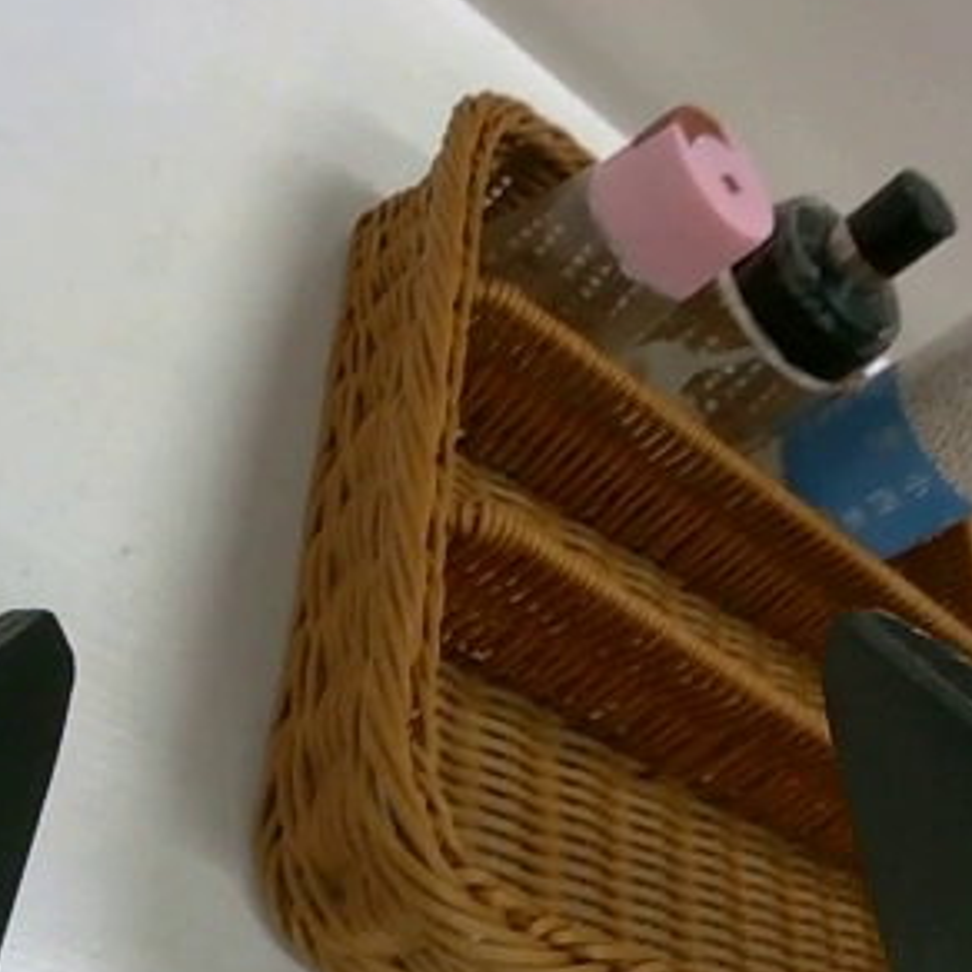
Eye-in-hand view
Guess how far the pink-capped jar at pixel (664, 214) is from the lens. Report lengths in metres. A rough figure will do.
0.37 metres
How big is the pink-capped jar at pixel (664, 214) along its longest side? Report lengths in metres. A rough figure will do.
0.08 metres
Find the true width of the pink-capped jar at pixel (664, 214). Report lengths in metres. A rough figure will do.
0.05 metres
